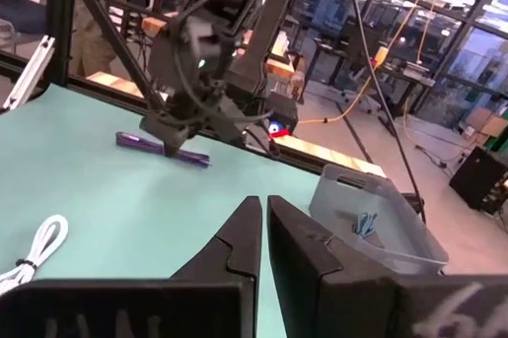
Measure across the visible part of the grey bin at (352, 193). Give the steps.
Actual span ≈ 21.1 cm
Edge pixels: (317, 183), (448, 258)
Span in pixels = √((448 − 317)² + (258 − 183)²) = 151 px
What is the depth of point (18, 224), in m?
0.349
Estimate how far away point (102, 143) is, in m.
0.525
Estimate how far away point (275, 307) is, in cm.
36.2
